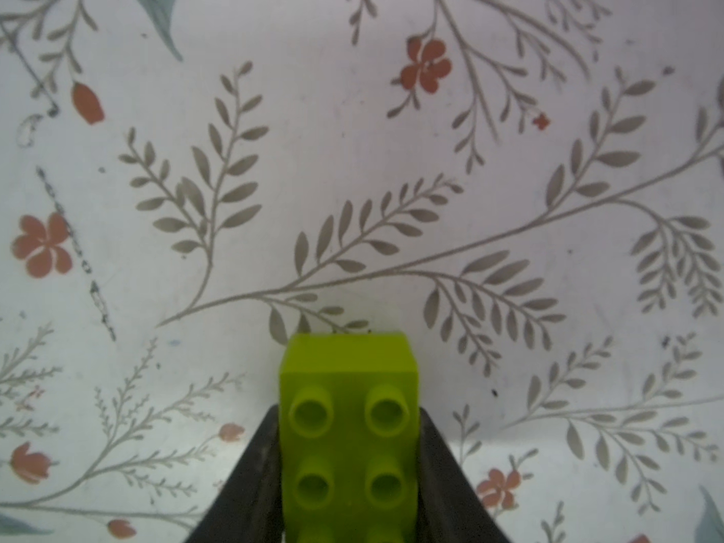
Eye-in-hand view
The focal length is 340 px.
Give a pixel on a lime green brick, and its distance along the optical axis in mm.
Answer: (350, 443), 76 mm
